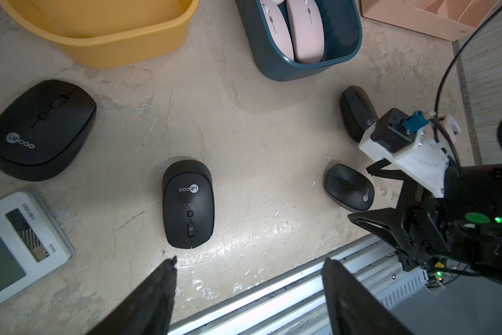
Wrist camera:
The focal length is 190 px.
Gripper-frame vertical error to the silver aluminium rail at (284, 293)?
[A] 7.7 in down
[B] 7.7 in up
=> [A]
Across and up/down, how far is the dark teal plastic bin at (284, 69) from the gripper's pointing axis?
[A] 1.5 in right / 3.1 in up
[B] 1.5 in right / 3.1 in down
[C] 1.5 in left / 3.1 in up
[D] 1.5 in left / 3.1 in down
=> [A]
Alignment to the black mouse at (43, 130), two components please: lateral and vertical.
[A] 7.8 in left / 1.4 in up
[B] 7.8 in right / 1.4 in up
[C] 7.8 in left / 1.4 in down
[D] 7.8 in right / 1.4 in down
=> [A]
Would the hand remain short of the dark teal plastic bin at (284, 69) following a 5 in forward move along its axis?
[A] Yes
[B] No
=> [A]
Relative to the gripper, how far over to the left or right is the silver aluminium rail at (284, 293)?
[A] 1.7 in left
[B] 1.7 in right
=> [B]
